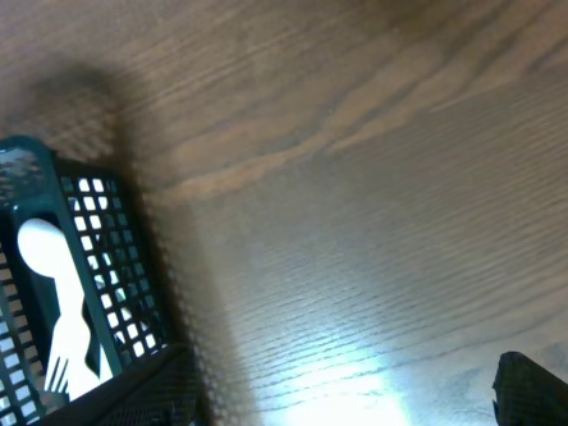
Would you say the black basket @ (7, 183) is less than 0.1m from the gripper's fingertips? True or false?
false
